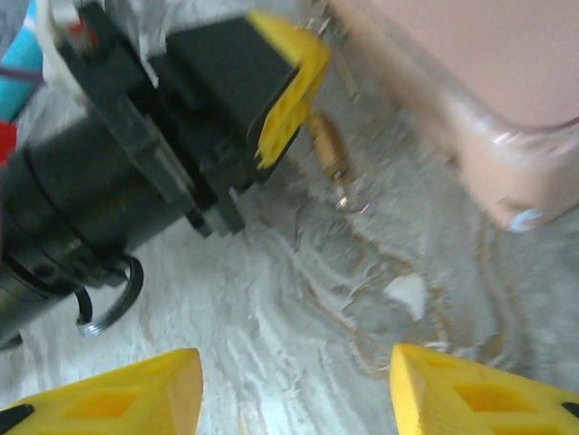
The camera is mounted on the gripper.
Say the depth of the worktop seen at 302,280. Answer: Approximately 206 mm.
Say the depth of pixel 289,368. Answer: Approximately 193 mm.
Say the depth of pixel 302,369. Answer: Approximately 190 mm.
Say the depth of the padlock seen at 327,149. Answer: Approximately 168 mm.
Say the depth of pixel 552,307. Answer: Approximately 151 mm.
